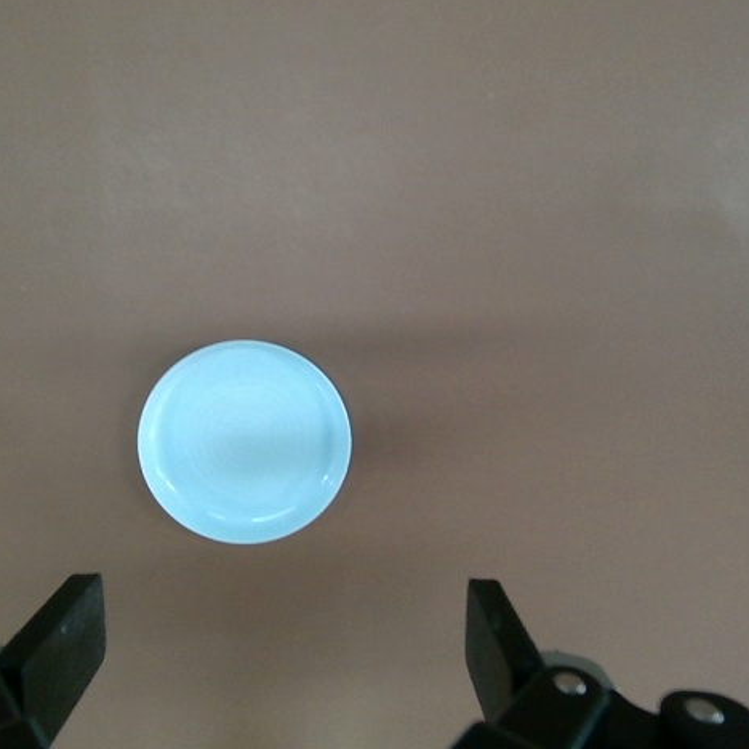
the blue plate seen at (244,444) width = 185 mm
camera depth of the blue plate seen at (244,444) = 557 mm
